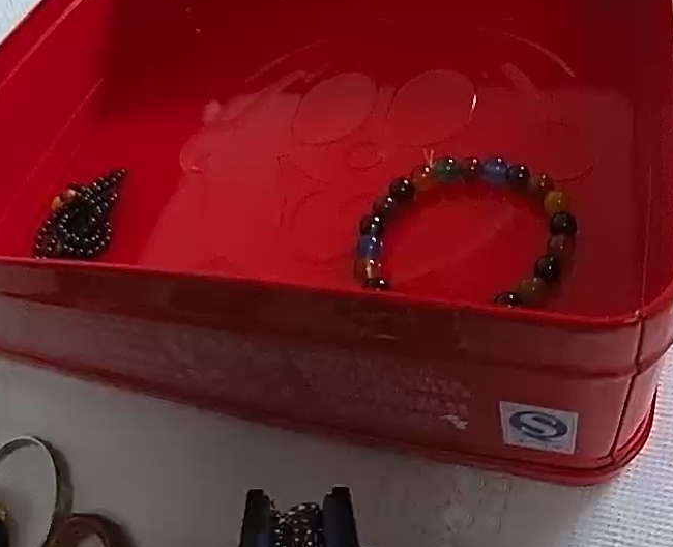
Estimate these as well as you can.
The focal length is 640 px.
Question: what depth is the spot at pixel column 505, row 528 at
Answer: About 13.2 cm.

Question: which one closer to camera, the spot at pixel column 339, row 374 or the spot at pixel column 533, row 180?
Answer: The spot at pixel column 339, row 374.

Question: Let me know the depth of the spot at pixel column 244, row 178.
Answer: About 23.1 cm.

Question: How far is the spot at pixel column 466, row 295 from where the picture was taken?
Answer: About 17.1 cm.

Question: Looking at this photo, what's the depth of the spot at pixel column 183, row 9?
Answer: About 33.4 cm.

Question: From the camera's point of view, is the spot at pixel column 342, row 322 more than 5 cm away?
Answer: Yes.

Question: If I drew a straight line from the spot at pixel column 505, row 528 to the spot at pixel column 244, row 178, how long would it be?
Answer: About 15.3 cm.

